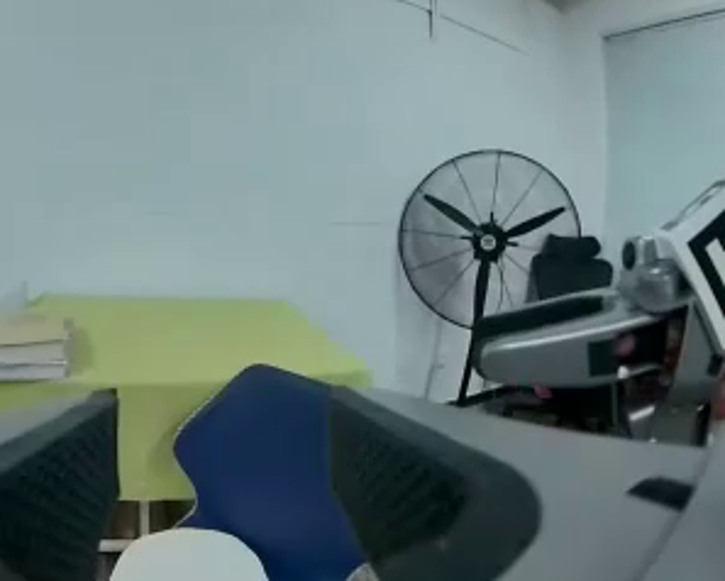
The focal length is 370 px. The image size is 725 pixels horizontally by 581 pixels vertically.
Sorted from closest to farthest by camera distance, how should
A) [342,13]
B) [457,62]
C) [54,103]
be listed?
[54,103] → [342,13] → [457,62]

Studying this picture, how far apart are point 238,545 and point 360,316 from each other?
1.245 metres

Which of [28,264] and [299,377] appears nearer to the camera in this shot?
[299,377]

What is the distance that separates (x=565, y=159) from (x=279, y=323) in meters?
2.467

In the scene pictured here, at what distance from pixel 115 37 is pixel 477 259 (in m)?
1.896

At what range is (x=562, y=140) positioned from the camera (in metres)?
2.584

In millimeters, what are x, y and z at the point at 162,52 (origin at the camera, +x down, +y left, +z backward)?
(-925, 735, -1087)

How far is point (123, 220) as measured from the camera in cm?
118.1

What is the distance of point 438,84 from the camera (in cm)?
185.5

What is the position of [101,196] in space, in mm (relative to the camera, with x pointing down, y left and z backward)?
(-325, 961, -1110)

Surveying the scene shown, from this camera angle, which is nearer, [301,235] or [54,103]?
[54,103]

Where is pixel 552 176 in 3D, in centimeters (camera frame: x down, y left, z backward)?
(-47.9, -90.4, -169.5)

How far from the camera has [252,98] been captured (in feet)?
4.395

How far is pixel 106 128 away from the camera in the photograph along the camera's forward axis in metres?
1.051

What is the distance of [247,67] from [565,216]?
158.1 cm

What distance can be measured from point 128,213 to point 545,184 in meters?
1.833

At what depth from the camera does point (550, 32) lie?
2376 mm

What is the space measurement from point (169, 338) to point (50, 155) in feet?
2.810

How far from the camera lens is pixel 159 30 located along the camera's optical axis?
105.6 centimetres

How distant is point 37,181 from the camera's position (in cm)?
96.0

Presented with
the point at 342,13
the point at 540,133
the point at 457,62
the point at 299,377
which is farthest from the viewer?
the point at 540,133

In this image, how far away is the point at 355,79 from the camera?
1.580 m

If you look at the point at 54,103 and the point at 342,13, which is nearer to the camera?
the point at 54,103
